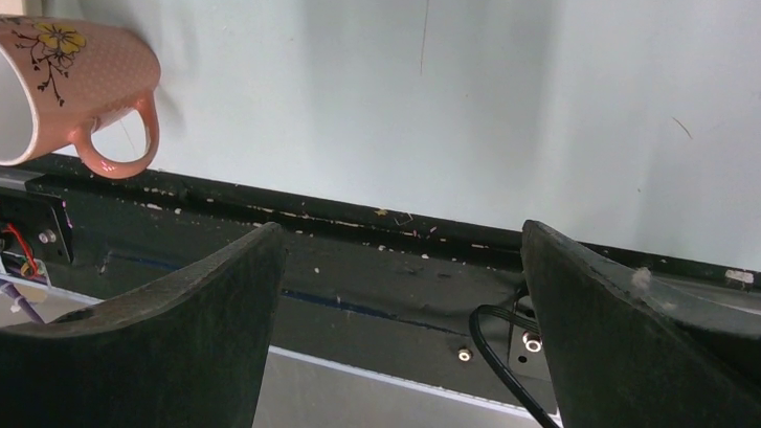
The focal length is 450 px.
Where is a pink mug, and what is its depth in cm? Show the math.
Position in the image: (56, 83)
Endpoints: (51, 151), (61, 19)
Apparent size = √((61 − 51)² + (151 − 19)²) = 132 px
Physical size ≈ 7.9 cm
Depth = focal length × physical size / apparent size = 450 × 7.9 / 132 = 26.9 cm
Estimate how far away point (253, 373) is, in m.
0.117
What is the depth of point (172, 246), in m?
0.390
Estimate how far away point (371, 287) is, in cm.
34.1
